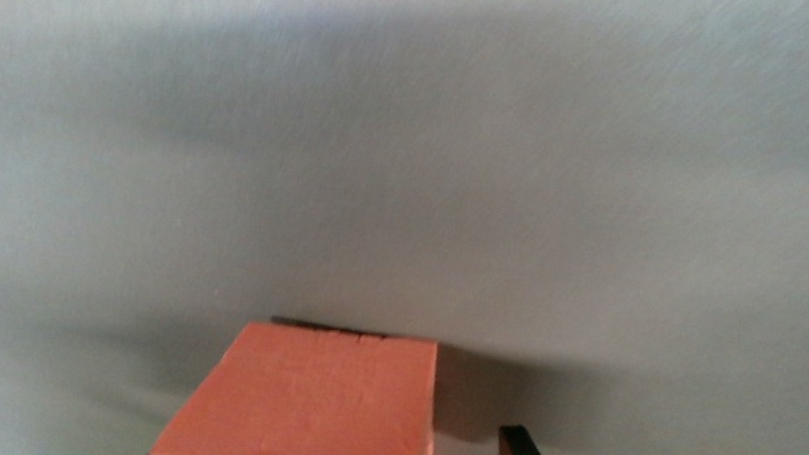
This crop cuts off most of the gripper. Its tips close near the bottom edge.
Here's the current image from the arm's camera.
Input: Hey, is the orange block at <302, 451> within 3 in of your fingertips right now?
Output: yes
